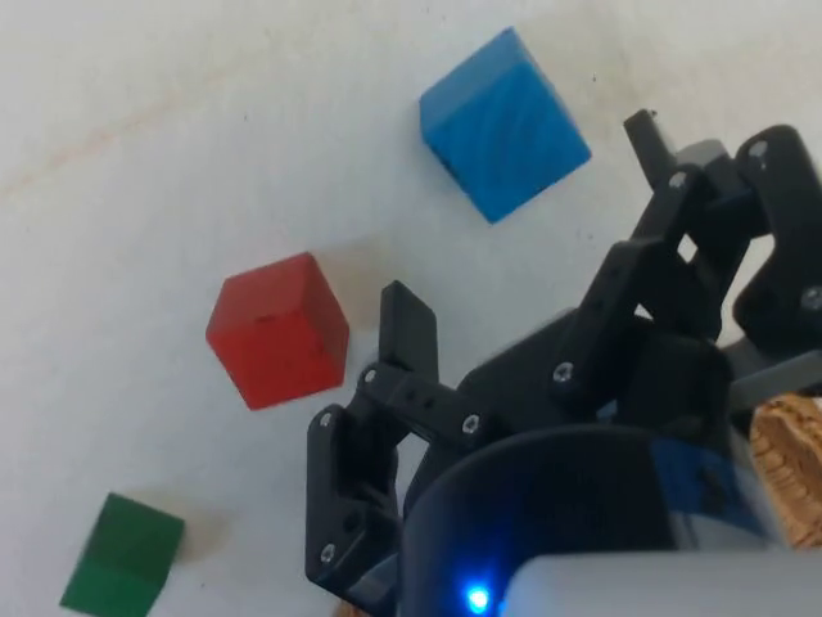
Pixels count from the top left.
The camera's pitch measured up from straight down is 32°.
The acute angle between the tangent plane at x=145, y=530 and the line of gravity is 1°.
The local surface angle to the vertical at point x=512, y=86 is 84°.
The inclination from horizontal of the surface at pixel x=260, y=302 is 90°.
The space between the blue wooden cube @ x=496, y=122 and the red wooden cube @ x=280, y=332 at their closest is 90 mm.
